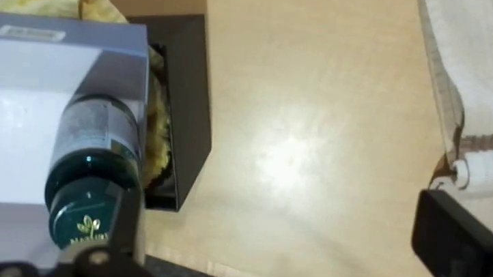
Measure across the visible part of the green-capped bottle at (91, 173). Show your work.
Real size ≈ 4.3 cm
Opposite edges: (52, 165), (138, 184)
Size in pixels = √((138 − 52)² + (184 − 165)²) = 88 px
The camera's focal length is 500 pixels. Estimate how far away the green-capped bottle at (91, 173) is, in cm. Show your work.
Distance = focal length × real size / size in pixels = 500 × 4.3 / 88 = 24.4 cm
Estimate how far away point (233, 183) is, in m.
0.46
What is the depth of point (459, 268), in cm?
13.5
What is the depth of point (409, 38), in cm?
37.3
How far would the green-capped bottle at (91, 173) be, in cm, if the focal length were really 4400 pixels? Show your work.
Distance = focal length × real size / size in pixels = 4400 × 4.3 / 88 = 215.0 cm
